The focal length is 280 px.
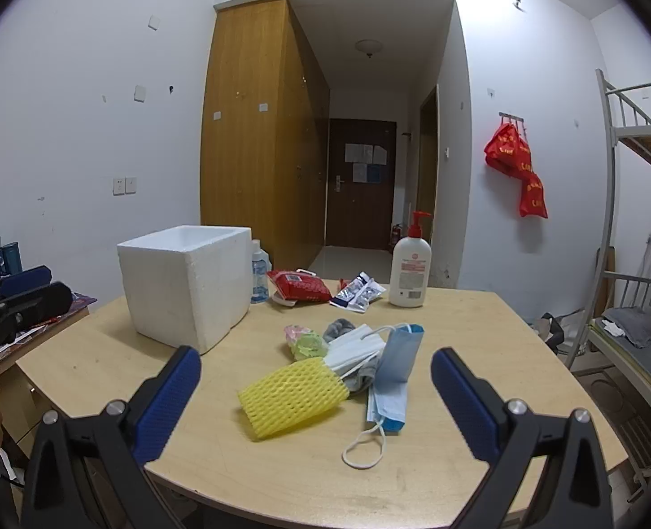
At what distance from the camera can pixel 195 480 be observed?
16.9 cm

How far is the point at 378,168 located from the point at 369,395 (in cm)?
410.5

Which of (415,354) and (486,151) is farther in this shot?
(486,151)

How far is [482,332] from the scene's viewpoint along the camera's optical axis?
45.5 cm

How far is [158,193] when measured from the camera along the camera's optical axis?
4.511 ft

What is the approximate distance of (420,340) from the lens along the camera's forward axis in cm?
29.1

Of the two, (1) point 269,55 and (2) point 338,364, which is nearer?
(2) point 338,364

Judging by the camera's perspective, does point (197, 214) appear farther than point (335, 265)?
No

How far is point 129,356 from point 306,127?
264.0cm

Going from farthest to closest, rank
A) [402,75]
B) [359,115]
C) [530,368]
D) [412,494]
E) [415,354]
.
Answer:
[359,115], [402,75], [530,368], [415,354], [412,494]

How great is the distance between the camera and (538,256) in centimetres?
150.6

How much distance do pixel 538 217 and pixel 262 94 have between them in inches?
81.26

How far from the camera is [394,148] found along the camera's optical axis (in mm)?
3866

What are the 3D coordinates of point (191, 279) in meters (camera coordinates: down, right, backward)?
(0.019, -0.174, -0.327)

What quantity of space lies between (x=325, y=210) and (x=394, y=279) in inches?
149.02

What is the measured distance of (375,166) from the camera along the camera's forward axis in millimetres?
3988

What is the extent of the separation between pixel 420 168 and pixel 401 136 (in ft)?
4.070

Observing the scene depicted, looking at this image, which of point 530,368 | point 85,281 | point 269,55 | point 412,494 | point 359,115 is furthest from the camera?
point 359,115

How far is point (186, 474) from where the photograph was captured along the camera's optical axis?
6.78 inches

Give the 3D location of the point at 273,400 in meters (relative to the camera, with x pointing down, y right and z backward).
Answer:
(0.138, -0.052, -0.251)

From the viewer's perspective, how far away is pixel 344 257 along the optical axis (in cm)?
374.1

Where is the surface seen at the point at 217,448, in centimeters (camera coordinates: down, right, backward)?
(18.2, -10.5, -21.3)

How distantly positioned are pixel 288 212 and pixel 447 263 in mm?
1300
